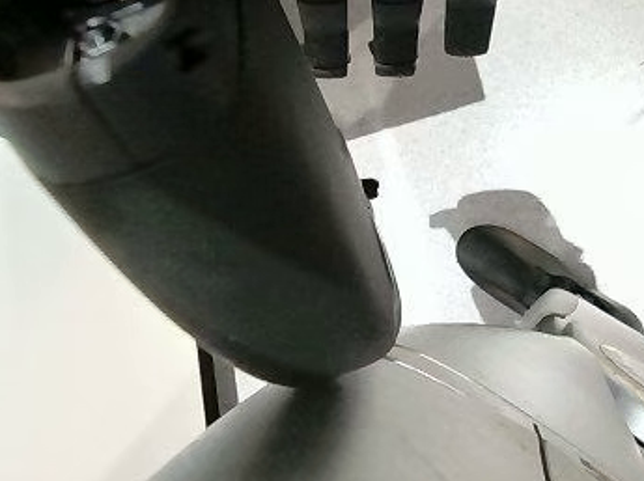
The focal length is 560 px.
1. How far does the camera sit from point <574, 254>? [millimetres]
621 millimetres.
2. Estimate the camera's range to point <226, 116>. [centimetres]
Close to 5.4 centimetres.
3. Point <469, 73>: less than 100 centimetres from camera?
Yes
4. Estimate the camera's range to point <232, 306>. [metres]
0.070 metres.
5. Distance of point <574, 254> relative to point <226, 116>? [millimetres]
roughly 638 millimetres
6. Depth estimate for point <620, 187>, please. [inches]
I'd estimate 23.8 inches.
